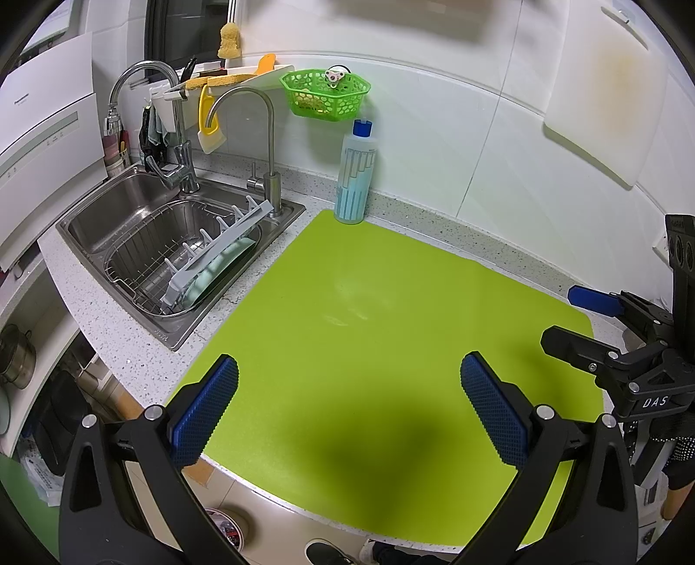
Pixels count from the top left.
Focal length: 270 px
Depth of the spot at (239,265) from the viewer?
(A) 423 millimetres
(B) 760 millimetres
A
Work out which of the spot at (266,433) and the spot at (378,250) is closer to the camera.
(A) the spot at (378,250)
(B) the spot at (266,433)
B
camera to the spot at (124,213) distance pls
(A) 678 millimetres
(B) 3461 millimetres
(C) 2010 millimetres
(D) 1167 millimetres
A
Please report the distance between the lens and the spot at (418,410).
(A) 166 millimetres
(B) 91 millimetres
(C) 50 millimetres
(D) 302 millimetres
D
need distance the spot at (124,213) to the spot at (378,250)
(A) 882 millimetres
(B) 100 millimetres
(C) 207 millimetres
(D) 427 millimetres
A
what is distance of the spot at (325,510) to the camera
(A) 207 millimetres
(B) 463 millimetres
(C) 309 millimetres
A
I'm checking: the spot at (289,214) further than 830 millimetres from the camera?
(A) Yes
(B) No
B
